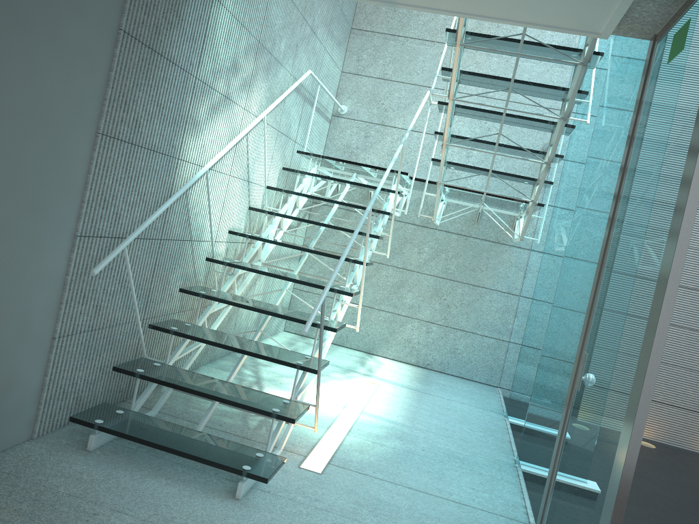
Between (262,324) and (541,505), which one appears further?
(262,324)

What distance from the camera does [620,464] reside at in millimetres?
1572

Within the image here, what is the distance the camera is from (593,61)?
3241mm

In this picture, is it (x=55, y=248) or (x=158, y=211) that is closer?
(x=55, y=248)

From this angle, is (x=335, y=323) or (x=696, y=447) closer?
(x=335, y=323)

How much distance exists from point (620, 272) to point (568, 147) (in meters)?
2.35

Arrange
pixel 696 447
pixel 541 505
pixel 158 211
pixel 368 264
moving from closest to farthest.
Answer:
1. pixel 541 505
2. pixel 158 211
3. pixel 368 264
4. pixel 696 447

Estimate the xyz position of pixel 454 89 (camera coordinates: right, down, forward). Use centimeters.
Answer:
(60, -86, 344)

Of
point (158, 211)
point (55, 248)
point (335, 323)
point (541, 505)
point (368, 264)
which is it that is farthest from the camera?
point (368, 264)

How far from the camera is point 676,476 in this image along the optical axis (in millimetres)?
3967

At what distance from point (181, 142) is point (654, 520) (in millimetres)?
3068

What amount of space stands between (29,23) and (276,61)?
7.06 ft

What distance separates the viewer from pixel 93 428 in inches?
92.2

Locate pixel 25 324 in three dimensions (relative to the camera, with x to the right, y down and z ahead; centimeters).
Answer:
(-116, 30, 217)

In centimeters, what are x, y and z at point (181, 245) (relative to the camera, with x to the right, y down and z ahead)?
(-89, 2, 320)

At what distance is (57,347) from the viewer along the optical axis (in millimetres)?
2361

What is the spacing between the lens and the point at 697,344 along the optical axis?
4743 mm

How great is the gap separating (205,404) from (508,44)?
2.51m

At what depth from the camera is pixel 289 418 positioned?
244cm

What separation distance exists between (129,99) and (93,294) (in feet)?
2.67

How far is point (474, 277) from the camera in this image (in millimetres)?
5236

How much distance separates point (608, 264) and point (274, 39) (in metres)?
2.50

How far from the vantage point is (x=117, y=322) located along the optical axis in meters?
2.74
